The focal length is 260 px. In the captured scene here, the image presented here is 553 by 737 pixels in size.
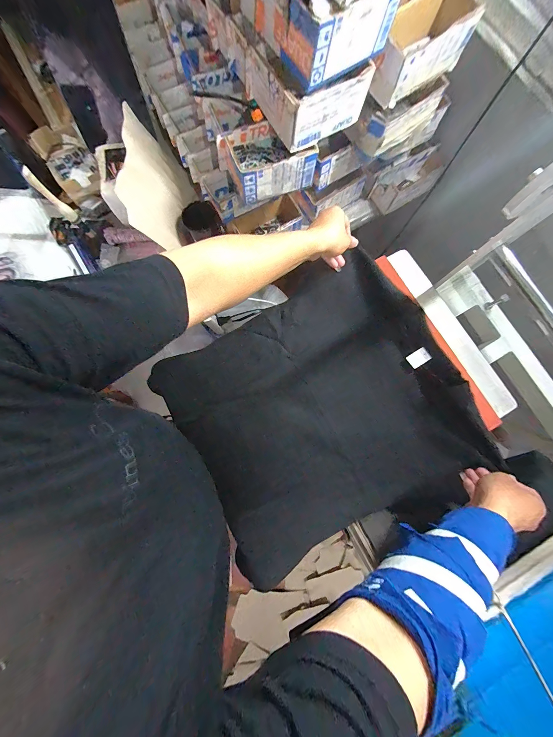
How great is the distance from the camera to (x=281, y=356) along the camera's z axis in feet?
1.663

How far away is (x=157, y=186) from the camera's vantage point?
57.3 centimetres

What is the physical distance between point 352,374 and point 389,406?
0.285 ft

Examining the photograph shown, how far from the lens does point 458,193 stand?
653 millimetres

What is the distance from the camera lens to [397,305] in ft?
1.648

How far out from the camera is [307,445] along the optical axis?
49.0 centimetres

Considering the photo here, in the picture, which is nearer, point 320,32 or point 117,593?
point 117,593

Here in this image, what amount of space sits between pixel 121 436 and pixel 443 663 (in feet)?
1.094

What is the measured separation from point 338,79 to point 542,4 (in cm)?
51.5

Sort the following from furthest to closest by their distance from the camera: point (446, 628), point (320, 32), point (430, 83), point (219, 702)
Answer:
point (430, 83), point (320, 32), point (446, 628), point (219, 702)

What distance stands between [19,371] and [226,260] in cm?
22.4

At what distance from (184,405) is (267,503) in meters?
0.235

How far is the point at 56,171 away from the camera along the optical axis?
70.9 centimetres

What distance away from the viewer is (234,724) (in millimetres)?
178

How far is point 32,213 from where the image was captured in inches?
28.14

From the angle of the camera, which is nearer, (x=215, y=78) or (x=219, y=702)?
(x=219, y=702)

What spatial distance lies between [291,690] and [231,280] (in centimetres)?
37.2

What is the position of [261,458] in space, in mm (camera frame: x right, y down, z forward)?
(-27, 166, 487)

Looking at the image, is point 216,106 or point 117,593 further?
point 216,106

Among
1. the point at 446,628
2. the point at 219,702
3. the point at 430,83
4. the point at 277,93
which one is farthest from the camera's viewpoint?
the point at 430,83

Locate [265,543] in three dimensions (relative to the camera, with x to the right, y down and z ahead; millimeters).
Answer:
(-18, 298, 449)

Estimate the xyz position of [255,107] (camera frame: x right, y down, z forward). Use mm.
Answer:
(-38, -478, 485)

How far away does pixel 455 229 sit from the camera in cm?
69.3
